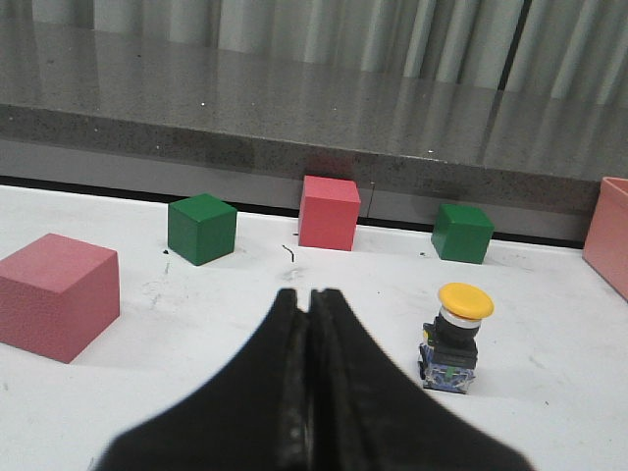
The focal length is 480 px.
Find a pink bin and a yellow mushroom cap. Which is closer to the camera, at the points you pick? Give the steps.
Pink bin: at (606, 237), depth: about 54.3 cm
Yellow mushroom cap: at (463, 299), depth: about 33.9 cm
Comparison: 33.9 < 54.3
Closer: yellow mushroom cap
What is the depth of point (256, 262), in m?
0.477
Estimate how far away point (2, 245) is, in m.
0.443
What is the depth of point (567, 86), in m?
1.151
